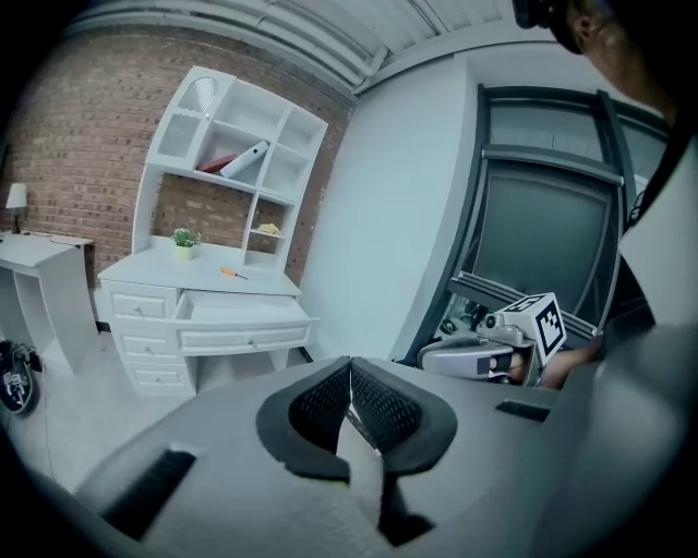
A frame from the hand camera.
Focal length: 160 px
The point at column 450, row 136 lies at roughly 61.2 cm from the camera.
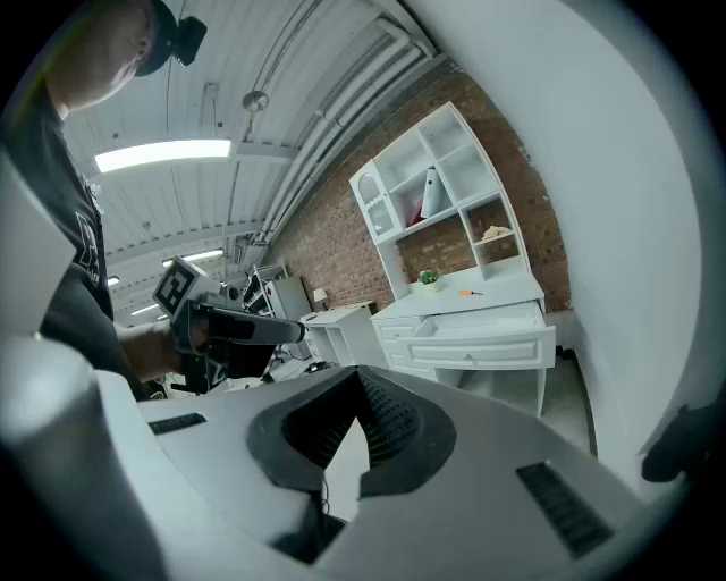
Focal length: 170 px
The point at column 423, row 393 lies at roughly 6.9 cm from the camera.
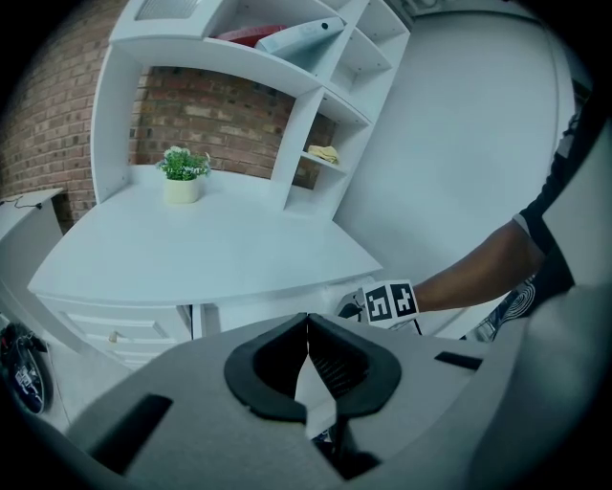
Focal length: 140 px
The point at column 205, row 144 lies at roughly 51.8 cm from the camera.
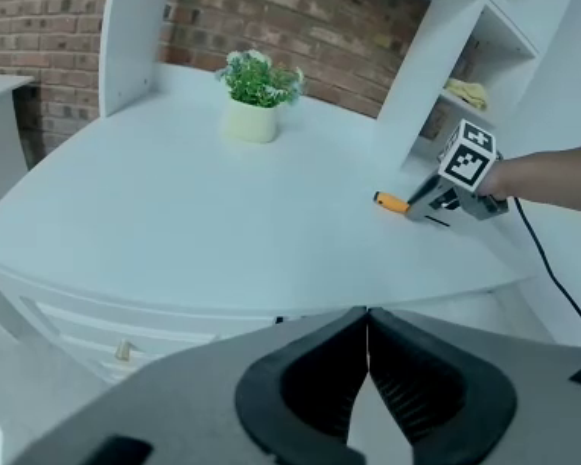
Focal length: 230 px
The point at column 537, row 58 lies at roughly 27.1 cm from the camera.
